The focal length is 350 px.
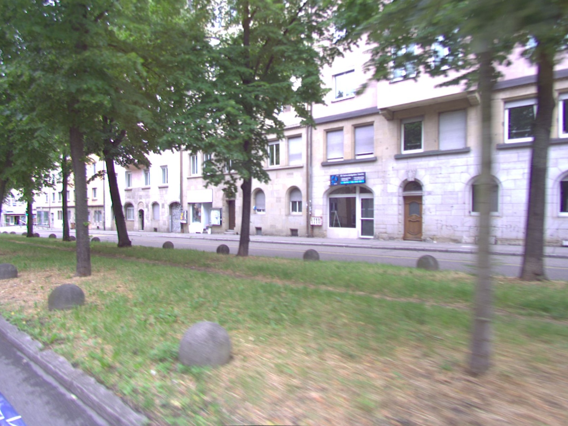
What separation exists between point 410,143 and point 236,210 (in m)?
12.4

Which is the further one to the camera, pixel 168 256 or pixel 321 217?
pixel 321 217

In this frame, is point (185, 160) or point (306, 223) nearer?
point (306, 223)

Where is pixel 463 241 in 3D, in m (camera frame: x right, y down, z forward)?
(8.11, 1.27, 16.47)

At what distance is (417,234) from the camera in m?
18.1

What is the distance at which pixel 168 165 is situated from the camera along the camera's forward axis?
31304 mm

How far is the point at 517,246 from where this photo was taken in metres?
14.7

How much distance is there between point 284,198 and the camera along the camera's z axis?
22854 mm

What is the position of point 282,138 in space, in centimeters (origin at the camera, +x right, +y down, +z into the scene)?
(-5, -195, 956)

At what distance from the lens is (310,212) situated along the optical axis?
70.3 ft

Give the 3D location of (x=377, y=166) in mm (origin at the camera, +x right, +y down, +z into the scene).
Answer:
(4882, -2381, 18908)

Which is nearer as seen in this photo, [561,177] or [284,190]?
[561,177]

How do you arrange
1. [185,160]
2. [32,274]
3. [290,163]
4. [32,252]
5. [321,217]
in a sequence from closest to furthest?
[32,274] → [32,252] → [321,217] → [290,163] → [185,160]

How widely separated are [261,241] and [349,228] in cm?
658

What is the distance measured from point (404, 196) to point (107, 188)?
3397cm

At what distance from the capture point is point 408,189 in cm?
1949

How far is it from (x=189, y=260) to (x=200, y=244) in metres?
10.7

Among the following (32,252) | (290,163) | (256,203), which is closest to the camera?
(32,252)

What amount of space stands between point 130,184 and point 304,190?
2212 cm

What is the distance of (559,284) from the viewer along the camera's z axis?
18.8 feet

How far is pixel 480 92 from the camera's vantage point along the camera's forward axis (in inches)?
105

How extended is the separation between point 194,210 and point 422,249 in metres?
20.2

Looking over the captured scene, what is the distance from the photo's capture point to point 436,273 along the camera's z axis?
6936 mm
